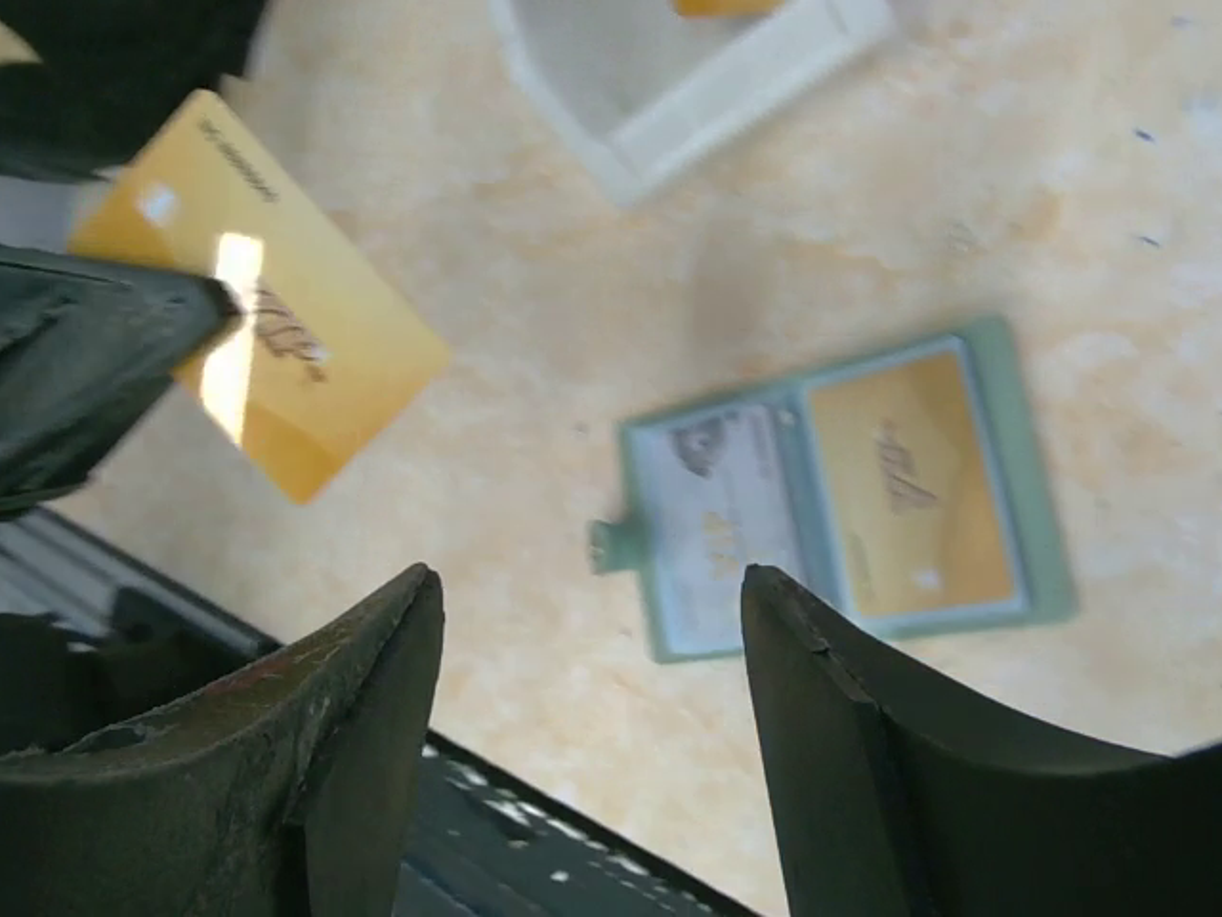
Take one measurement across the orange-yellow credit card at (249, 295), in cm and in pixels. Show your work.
True size ≈ 8.5 cm
Opposite edges: (130, 166), (376, 433)
Size in the image = √((376 − 130)² + (433 − 166)²) = 363 px
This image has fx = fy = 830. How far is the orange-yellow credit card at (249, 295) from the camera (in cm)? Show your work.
Depth = focal length × true size / size in the image = 830 × 8.5 / 363 = 19.4 cm
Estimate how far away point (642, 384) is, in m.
0.36
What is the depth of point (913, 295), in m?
0.30
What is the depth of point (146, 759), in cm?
6.5
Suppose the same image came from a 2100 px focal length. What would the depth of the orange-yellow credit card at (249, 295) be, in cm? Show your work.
Depth = focal length × true size / size in the image = 2100 × 8.5 / 363 = 49.2 cm
